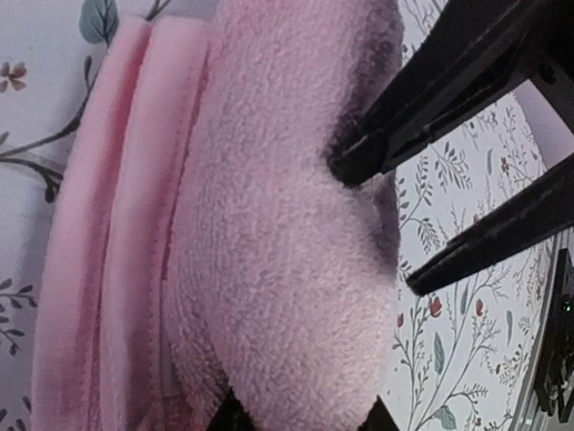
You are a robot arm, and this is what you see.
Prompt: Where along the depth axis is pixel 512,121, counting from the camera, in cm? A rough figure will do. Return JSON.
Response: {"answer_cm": 34}

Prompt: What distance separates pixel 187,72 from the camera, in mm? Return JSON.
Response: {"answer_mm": 110}

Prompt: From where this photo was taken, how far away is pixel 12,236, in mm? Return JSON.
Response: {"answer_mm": 82}

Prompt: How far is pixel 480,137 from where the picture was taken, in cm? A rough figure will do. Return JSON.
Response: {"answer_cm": 27}

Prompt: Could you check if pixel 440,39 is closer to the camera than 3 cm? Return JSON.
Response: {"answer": false}

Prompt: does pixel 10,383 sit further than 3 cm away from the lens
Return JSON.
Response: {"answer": true}

